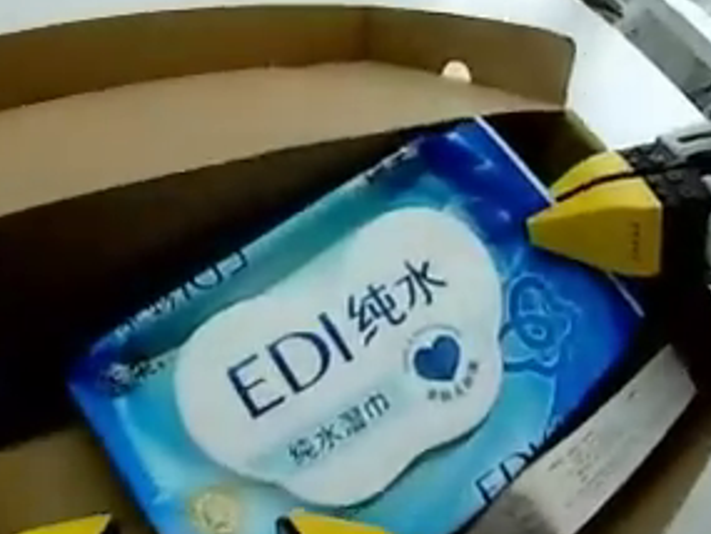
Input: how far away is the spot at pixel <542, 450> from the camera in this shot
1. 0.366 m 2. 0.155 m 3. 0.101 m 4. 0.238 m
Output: 2. 0.155 m
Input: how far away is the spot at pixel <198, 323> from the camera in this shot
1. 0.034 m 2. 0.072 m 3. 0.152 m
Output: 3. 0.152 m
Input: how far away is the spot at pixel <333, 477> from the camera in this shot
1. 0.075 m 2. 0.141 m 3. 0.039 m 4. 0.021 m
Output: 2. 0.141 m
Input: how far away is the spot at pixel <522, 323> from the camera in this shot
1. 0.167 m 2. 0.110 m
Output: 1. 0.167 m
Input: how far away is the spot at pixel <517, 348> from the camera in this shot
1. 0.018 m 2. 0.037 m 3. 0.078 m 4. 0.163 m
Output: 4. 0.163 m
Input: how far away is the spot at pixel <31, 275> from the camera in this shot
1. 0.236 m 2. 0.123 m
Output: 2. 0.123 m
